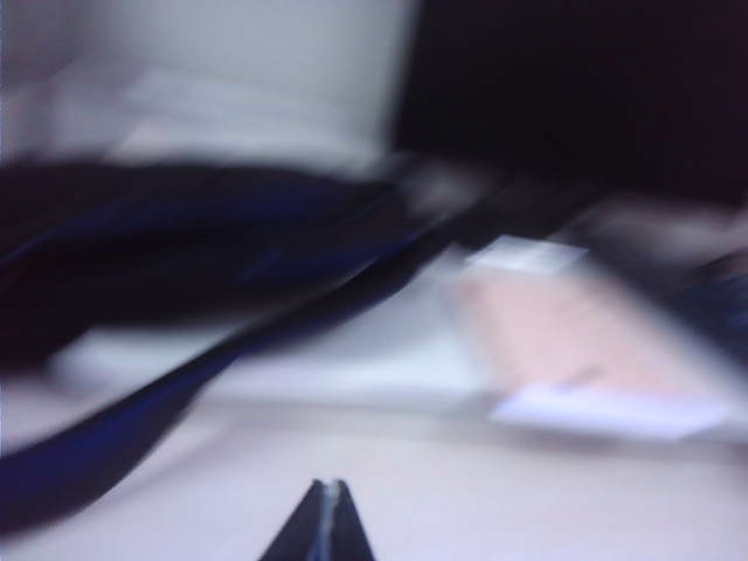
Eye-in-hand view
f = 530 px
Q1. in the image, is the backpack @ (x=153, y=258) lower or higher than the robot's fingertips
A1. Higher.

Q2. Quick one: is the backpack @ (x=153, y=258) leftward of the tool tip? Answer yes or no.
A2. Yes.

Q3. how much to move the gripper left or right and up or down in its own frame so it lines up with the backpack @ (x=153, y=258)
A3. 14.2 cm left, 7.4 cm down.

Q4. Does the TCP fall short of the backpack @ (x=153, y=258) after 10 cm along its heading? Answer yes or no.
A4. Yes.

